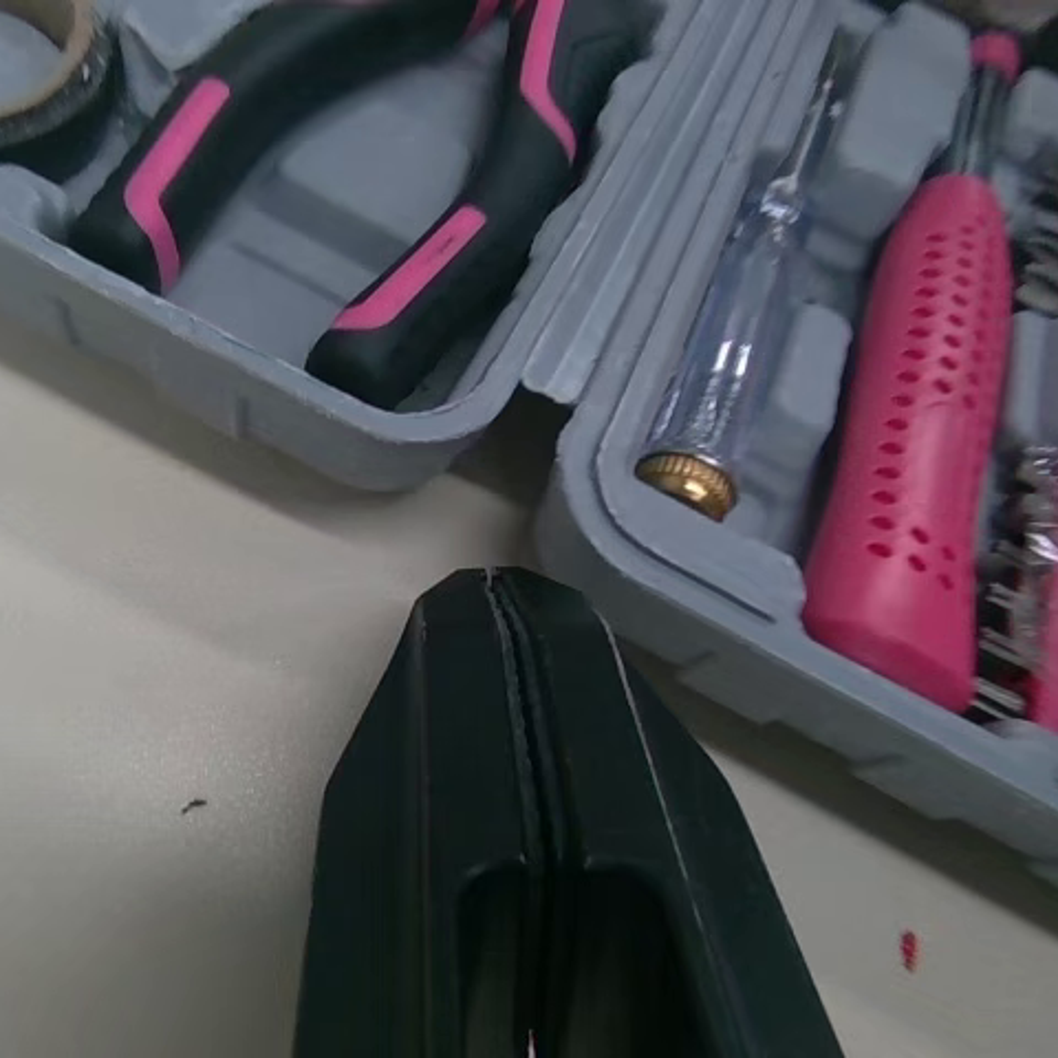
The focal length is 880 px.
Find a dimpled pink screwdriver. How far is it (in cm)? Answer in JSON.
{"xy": [922, 419], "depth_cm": 11.6}
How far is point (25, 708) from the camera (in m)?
0.093
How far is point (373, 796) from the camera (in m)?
0.063
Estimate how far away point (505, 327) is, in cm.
10.7
